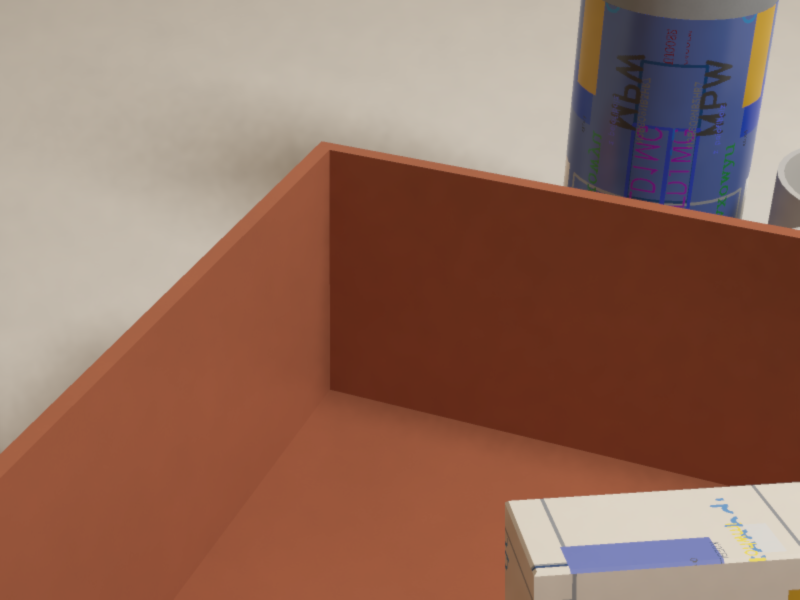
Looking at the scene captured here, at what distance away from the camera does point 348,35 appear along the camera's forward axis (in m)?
1.010

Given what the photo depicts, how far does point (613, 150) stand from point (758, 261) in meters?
0.139

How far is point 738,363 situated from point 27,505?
28.0 cm

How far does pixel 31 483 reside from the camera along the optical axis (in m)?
0.403

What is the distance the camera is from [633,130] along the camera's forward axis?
639mm

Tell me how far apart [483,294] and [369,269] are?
50mm

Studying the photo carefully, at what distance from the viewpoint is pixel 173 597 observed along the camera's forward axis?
51.4cm

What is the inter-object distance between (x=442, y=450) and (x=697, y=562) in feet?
0.881

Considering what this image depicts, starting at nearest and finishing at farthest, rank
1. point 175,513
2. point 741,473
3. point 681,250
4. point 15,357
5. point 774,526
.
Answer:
point 774,526 → point 175,513 → point 681,250 → point 741,473 → point 15,357

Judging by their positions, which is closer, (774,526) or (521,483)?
(774,526)

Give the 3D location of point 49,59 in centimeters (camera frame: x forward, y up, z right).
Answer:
(95.8, 16.2, -23.6)

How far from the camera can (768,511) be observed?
354mm

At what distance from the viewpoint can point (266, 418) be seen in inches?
22.21

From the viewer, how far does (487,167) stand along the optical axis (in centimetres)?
83.2

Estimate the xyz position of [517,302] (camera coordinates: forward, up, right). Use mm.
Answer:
(572, -1, 47)

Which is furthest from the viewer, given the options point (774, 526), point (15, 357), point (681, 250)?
point (15, 357)

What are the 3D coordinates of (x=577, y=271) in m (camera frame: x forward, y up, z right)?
(0.555, 0.011, 0.069)

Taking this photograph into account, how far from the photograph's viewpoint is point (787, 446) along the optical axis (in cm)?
55.9

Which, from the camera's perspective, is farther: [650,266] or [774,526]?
[650,266]

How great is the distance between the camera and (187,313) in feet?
1.562

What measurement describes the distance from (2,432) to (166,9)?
20.47 inches

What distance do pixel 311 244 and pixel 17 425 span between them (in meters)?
0.153

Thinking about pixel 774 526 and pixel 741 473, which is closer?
pixel 774 526
